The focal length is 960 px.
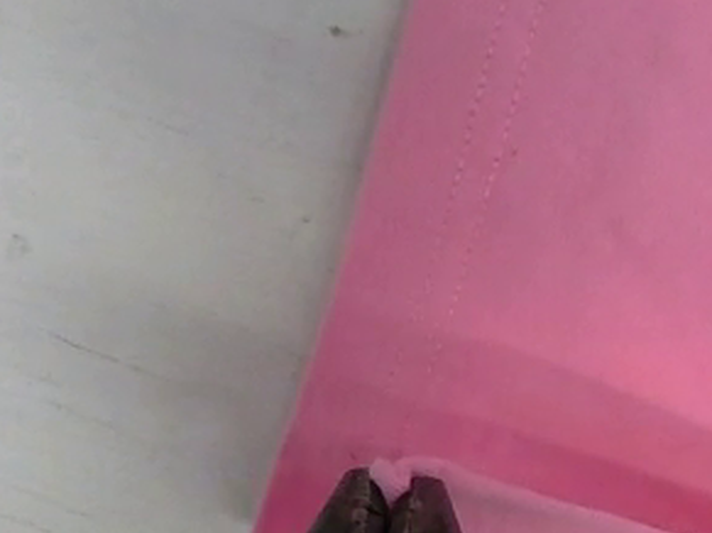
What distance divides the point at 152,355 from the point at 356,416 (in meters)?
0.042

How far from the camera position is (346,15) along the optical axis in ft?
0.573

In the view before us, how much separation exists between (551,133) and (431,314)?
0.130 feet

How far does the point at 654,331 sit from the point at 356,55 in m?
0.073

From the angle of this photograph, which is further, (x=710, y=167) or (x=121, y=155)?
(x=121, y=155)

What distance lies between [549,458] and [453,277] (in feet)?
0.131

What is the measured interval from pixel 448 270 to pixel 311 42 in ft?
0.154

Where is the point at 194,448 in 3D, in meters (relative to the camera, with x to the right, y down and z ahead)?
(-0.033, 0.037, 0.197)

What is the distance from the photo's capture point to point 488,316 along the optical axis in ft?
0.589

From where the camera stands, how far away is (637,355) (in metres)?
0.175

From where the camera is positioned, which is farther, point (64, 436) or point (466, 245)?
point (64, 436)

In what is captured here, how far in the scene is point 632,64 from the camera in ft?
0.547

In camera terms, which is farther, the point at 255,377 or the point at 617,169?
the point at 255,377

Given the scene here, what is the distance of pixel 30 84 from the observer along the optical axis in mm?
189

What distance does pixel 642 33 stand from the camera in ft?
0.543

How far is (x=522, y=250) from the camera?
0.176 m

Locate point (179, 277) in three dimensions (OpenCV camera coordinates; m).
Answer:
(-0.034, 0.003, 0.190)

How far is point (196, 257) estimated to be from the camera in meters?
0.189

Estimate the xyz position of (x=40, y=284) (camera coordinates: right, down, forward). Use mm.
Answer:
(-62, 4, 196)

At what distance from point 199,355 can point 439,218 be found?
5.5cm

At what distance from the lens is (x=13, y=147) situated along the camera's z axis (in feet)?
0.629
